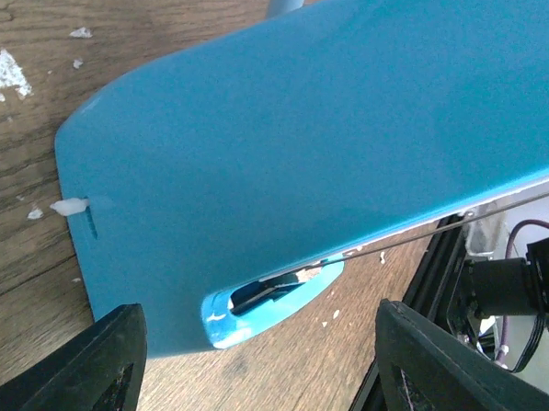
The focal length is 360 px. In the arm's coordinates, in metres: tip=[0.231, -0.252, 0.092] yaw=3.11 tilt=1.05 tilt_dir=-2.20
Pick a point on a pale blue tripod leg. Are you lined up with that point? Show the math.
Pale blue tripod leg: pixel (290, 1)
Going straight down, the gripper lands at: (219, 325)
Gap right in the image ≈ 0.005 m
Gap up in the image ≈ 0.110 m
Image right, in the arm's axes = (cos(yaw), sin(yaw)) = (cos(3.11), sin(3.11)) = (-1.000, 0.032)
Image up, in the arm's axes = (-sin(yaw), cos(yaw)) = (-0.032, -1.000)
Move = gap right · image right + gap up · image up = 0.005 · (-1.000, 0.032) + 0.110 · (-0.032, -1.000) = (-0.009, -0.110) m
New position = tip + move = (0.231, -0.252) + (-0.009, -0.110) = (0.222, -0.362) m
Length of the move = √((-0.009)² + (-0.110)²) = 0.110 m
Lined up (within 0.02 m)? 0.110 ≥ 0.02, so no
